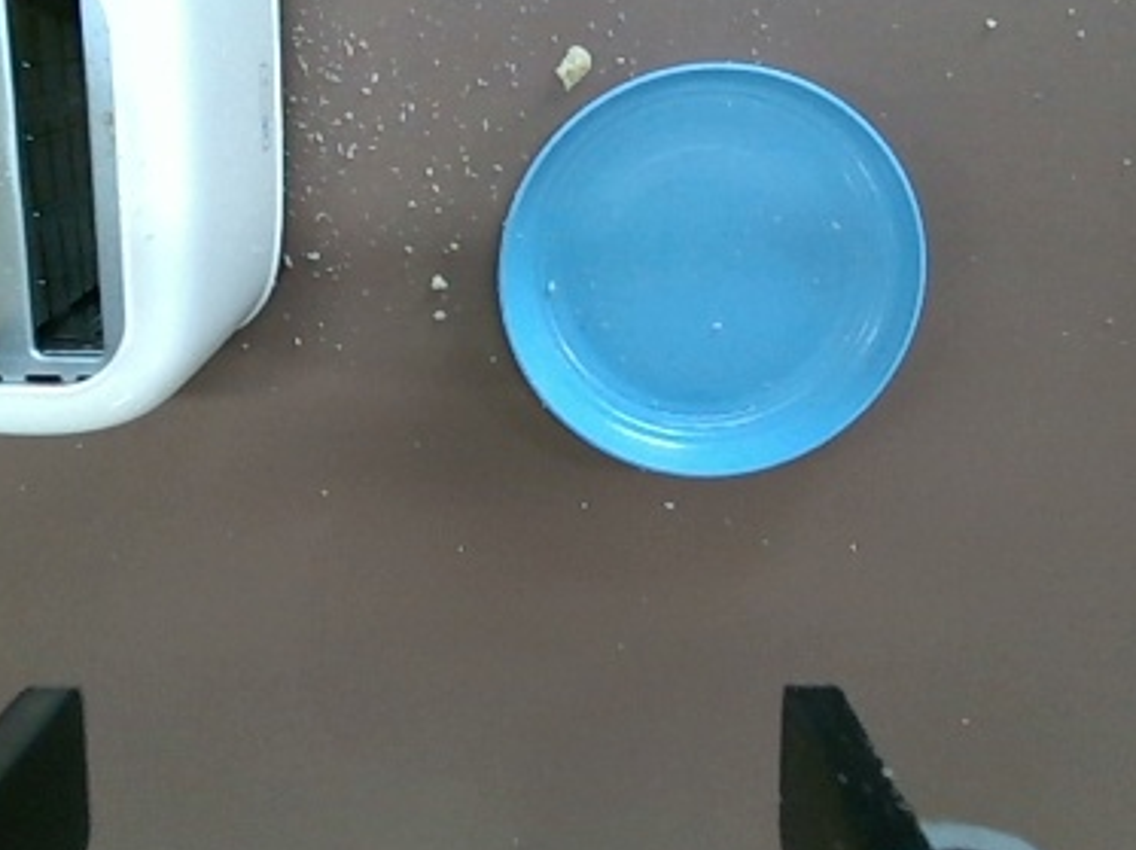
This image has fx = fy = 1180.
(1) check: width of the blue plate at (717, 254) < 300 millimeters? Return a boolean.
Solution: true
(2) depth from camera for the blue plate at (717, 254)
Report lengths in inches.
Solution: approximately 22.1 inches
